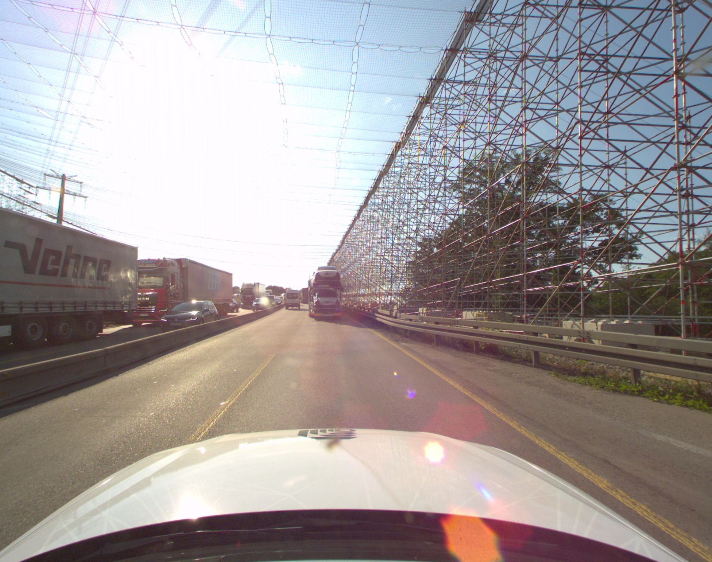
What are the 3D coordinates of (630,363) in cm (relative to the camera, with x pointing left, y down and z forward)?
(-434, 131, 608)

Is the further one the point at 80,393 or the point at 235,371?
the point at 235,371

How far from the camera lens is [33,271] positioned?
9696 mm

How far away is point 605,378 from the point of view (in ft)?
21.8

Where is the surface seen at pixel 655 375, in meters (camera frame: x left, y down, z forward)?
(-5.15, 1.64, 6.64)

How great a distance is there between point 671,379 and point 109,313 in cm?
1739

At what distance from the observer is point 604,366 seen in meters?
7.92

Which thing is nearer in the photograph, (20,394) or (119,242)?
(20,394)

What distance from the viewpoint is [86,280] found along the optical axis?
1200cm

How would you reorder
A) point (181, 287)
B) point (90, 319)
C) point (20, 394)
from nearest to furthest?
1. point (20, 394)
2. point (90, 319)
3. point (181, 287)

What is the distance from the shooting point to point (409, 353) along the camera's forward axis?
9.68 metres

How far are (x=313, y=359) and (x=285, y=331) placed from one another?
7.42 meters

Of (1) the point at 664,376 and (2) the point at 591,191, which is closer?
(1) the point at 664,376

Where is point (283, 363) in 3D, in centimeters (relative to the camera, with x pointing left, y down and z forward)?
(175, 191, 811)

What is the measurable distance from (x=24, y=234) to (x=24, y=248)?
0.39 m

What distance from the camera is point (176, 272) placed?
19.6 m

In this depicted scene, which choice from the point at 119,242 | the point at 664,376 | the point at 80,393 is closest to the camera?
the point at 80,393

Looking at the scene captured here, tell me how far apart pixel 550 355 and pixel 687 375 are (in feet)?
11.8

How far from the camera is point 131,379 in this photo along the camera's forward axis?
631cm

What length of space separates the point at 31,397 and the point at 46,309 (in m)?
6.97

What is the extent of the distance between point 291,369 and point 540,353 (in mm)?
6018

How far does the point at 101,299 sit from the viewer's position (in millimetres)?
12939

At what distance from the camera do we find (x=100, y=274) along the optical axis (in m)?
12.8
